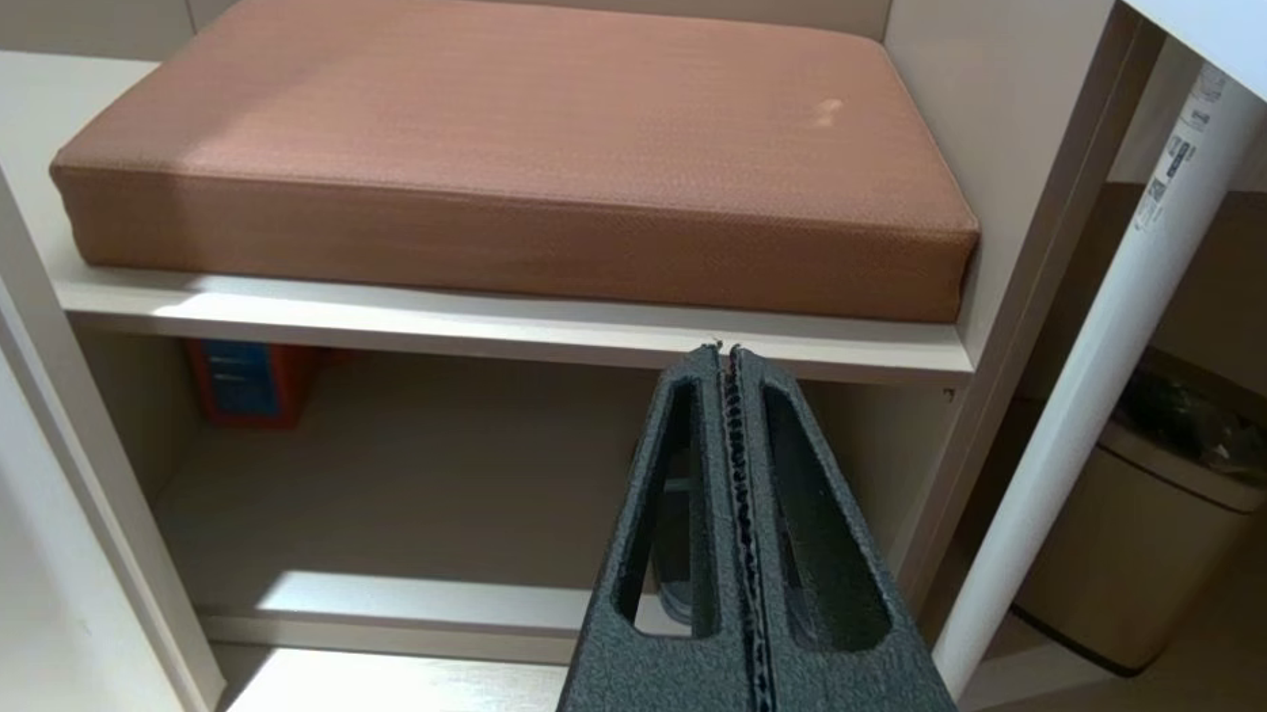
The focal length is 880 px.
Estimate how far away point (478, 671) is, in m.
0.90
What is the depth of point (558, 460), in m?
1.05
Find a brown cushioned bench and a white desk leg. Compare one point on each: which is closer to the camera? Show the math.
Brown cushioned bench: at (527, 134), depth ≈ 69.1 cm
White desk leg: at (1103, 366), depth ≈ 54.4 cm
Depths: 54.4 < 69.1
Closer to the camera: white desk leg
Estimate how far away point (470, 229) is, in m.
0.65
